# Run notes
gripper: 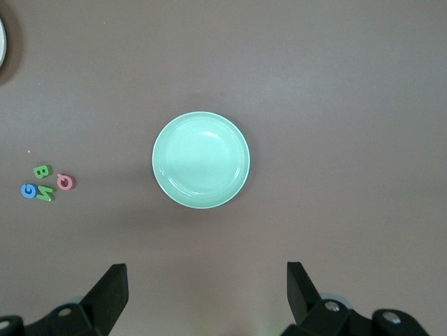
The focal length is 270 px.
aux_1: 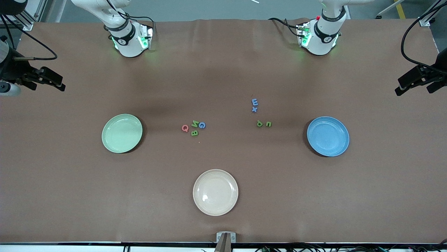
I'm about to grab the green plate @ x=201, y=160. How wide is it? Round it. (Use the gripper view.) 20 cm
